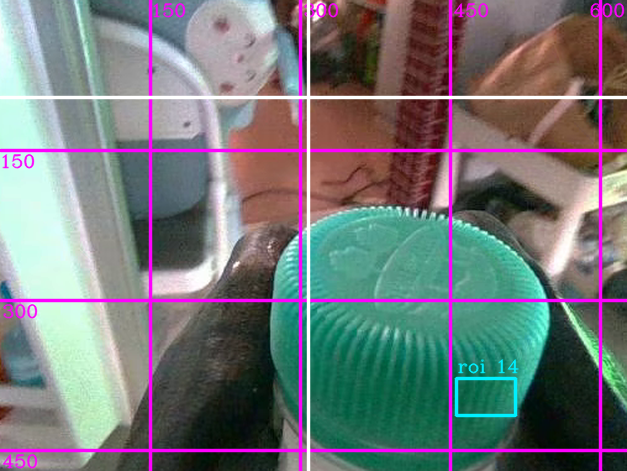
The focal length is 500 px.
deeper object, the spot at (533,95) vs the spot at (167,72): the spot at (533,95)
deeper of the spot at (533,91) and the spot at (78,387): the spot at (533,91)
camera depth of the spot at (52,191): 44.4 centimeters
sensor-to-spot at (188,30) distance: 54.7 centimeters
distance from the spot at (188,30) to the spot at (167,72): 5.4 centimeters
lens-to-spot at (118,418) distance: 61.8 centimeters
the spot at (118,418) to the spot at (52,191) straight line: 31.1 centimeters
